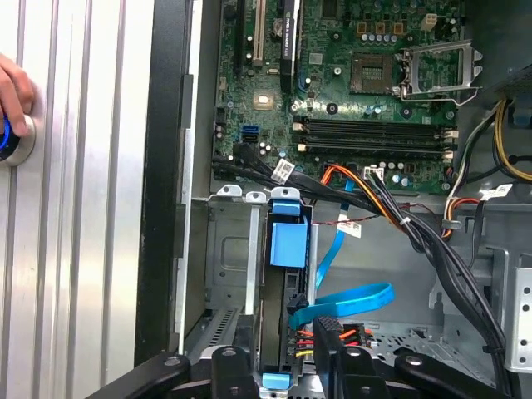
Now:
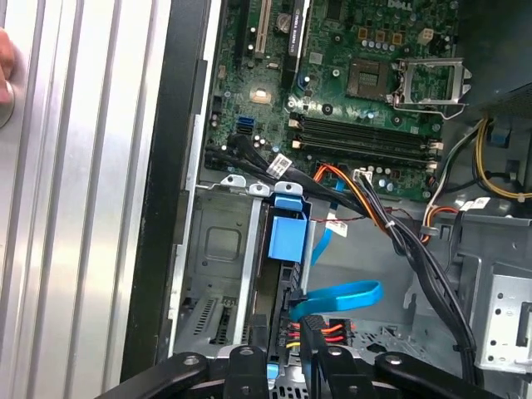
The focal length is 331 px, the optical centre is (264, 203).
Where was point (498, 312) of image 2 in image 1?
[525, 308]
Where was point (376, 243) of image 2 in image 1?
[396, 241]
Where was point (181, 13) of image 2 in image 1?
[163, 32]
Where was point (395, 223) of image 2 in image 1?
[410, 219]
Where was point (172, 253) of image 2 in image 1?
[173, 267]
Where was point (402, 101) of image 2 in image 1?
[410, 92]
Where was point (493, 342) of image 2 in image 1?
[523, 342]
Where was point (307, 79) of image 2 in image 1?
[308, 80]
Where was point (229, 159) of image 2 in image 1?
[234, 168]
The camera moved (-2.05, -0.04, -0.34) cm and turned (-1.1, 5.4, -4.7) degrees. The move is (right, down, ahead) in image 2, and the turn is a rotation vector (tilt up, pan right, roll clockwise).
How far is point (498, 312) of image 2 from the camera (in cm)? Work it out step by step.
Match in image 1: (525, 308)
Lens distortion: small
Without the rotation = (525, 308) rotated by (1.1, -5.4, 4.7) degrees = (468, 313)
Parallax in x = 468 - 498 = -30 px
Pixels from centre = 468 - 264 = 204 px
Depth = (focal length * move right - pixels from centre * move ahead) / parallax = (331 * (-2.05) - 204 * (-0.34)) / (-30) = (-678.55 - (-69.36)) / (-30) = -609.19 / (-30) = 20.3 cm
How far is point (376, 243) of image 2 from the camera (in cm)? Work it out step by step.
Match in image 1: (396, 241)
Lens distortion: small
Without the rotation = (396, 241) rotated by (1.1, -5.4, 4.7) degrees = (358, 243)
Parallax in x = 358 - 376 = -18 px
Pixels from centre = 358 - 264 = 94 px
Depth = (focal length * move right - pixels from centre * move ahead) / parallax = (331 * (-2.05) - 94 * (-0.34)) / (-18) = (-678.55 - (-31.96)) / (-18) = -646.59 / (-18) = 35.9 cm
